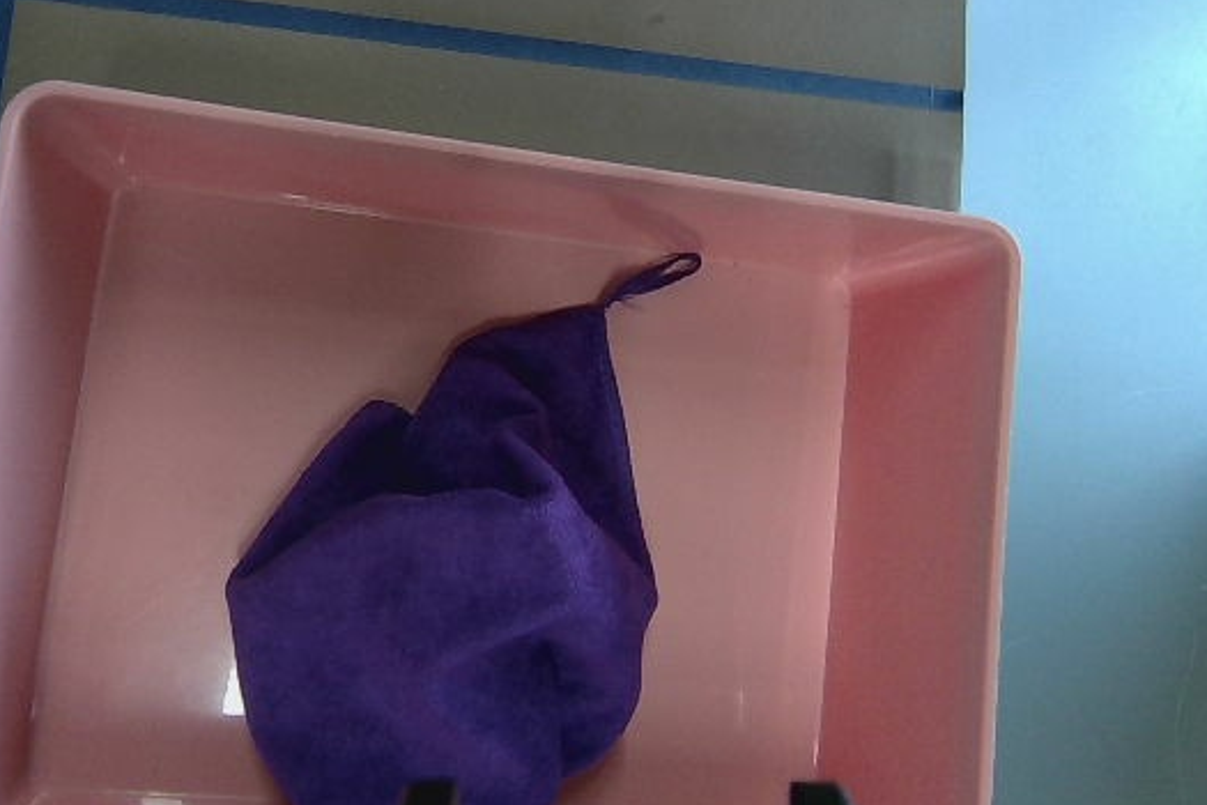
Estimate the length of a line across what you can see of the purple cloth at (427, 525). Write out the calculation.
Physical size ≈ 13.8 cm
Opposite edges: (282, 507), (647, 553)
Apparent size = √((647 − 282)² + (553 − 507)²) = 368 px
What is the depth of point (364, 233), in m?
0.420
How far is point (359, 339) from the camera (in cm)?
41.6
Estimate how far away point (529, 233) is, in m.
0.431
